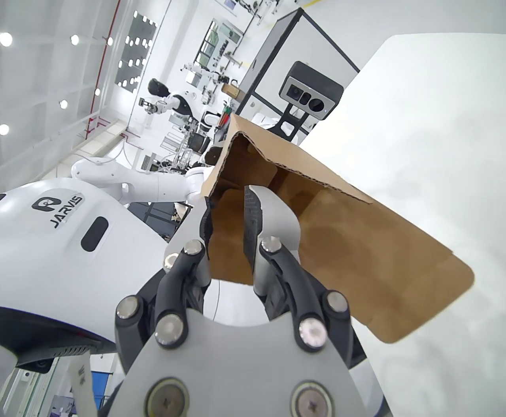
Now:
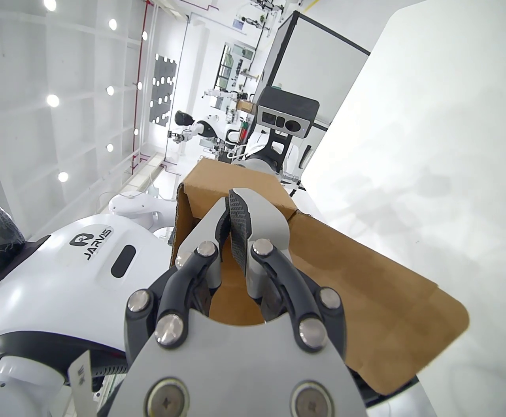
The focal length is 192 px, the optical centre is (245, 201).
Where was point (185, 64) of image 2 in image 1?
[166, 29]
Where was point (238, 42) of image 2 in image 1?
[227, 22]
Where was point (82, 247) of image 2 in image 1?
[47, 212]
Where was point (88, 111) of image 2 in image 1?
[44, 59]
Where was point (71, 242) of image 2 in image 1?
[34, 205]
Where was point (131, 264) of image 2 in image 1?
[103, 238]
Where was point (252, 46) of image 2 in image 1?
[241, 29]
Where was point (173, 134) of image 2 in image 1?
[145, 103]
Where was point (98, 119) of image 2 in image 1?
[55, 70]
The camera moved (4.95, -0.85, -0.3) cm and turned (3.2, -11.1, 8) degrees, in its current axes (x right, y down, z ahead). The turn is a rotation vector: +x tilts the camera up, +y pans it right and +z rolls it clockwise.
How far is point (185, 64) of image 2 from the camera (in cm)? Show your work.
Same point in image 1: (166, 29)
Lens distortion: too large to triangulate
Depth by eye ≈ 599.0 cm
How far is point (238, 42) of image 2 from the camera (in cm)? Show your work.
Same point in image 1: (227, 22)
Lens distortion: too large to triangulate
Depth by eye ≈ 572.8 cm
